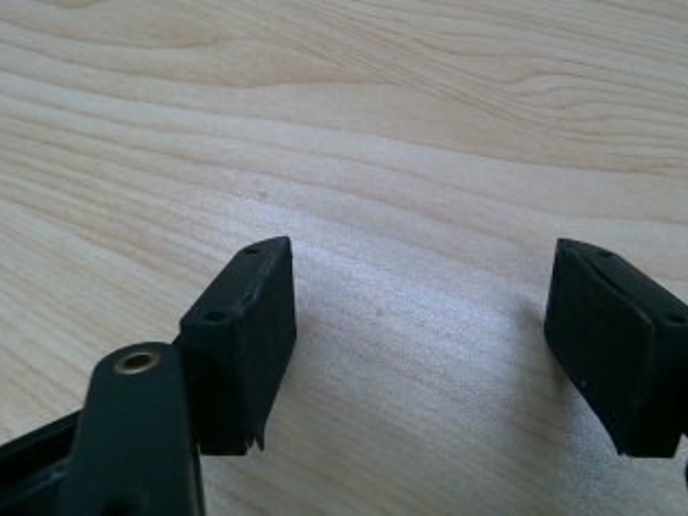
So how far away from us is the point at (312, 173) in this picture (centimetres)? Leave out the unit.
13

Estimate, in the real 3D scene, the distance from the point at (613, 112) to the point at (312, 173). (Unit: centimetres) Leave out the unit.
9

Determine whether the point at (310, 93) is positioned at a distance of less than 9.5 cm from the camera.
nope

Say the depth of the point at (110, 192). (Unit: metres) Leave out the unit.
0.13

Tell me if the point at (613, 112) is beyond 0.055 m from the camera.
yep

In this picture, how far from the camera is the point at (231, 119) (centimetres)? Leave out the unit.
14

